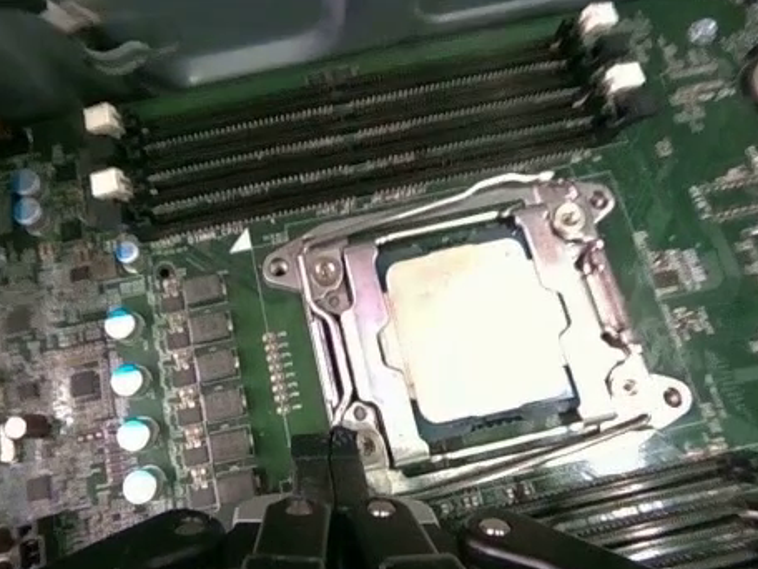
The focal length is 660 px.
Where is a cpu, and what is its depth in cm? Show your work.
Pixel: (476, 323)
Endpoints: (383, 352), (561, 308)
Apparent size = sqrt((561 - 383)^2 + (352 - 308)^2) = 183 px
Physical size ≈ 4.8 cm
Distance from the camera = focal length * physical size / apparent size = 660 * 4.8 / 183 = 17.3 cm
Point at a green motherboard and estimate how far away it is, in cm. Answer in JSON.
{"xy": [740, 213], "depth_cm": 18.7}
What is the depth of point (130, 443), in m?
0.166
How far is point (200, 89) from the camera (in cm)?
20.7
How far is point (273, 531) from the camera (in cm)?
10.3
